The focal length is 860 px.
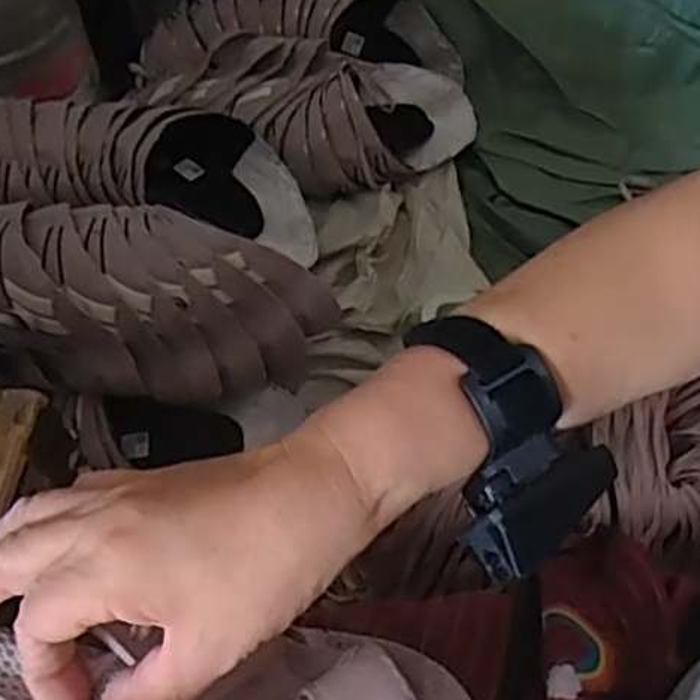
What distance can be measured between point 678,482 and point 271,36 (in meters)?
0.728

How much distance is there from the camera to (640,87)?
1169mm

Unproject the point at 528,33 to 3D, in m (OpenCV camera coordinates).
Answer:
(0.237, -0.419, 1.135)

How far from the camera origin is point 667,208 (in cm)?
36.0

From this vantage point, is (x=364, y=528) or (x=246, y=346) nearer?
(x=364, y=528)

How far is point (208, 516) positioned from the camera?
0.938 feet

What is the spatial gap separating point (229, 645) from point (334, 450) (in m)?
0.074

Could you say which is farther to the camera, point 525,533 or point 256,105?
point 256,105

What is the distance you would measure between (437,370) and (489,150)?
87.9 centimetres

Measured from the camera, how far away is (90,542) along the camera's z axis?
291 mm

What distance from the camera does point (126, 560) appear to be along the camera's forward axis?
28.1 cm

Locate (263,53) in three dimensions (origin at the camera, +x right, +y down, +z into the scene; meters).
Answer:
(-0.106, -0.366, 1.067)

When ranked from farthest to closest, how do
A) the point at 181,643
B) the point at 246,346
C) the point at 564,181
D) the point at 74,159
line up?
the point at 564,181
the point at 74,159
the point at 246,346
the point at 181,643

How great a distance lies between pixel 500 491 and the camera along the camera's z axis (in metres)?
0.337

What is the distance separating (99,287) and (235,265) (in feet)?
0.392

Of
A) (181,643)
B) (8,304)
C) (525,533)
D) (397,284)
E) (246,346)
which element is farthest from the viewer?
(397,284)

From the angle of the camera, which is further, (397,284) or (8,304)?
(397,284)

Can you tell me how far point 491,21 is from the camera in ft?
3.776

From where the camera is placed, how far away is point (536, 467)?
338mm

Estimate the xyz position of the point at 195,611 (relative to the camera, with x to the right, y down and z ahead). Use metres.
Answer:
(-0.051, 0.086, 0.287)

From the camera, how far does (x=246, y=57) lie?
108.4cm

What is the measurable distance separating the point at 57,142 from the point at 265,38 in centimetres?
32.5

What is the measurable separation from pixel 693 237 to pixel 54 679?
0.983ft
